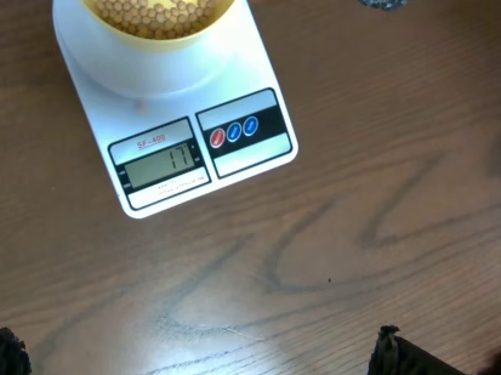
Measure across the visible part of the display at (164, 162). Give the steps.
True size ≈ 5.0 cm
Opposite edges: (129, 176), (189, 154)
Apparent size = √((189 − 129)² + (176 − 154)²) = 64 px
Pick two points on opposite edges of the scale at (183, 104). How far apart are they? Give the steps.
True size ≈ 15.0 cm
Opposite edges: (86, 114), (263, 46)
Apparent size = √((263 − 86)² + (114 − 46)²) = 190 px
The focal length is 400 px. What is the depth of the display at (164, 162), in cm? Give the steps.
Depth = focal length × true size / apparent size = 400 × 5.0 / 64 = 31.2 cm
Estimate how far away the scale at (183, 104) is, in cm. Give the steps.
Depth = focal length × true size / apparent size = 400 × 15.0 / 190 = 31.6 cm
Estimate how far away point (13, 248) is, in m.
0.314
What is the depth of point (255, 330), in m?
0.333
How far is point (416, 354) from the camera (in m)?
0.085
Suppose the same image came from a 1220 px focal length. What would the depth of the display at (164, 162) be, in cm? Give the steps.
Depth = focal length × true size / apparent size = 1220 × 5.0 / 64 = 95.3 cm
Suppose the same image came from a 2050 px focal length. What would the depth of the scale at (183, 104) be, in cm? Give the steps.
Depth = focal length × true size / apparent size = 2050 × 15.0 / 190 = 161.8 cm
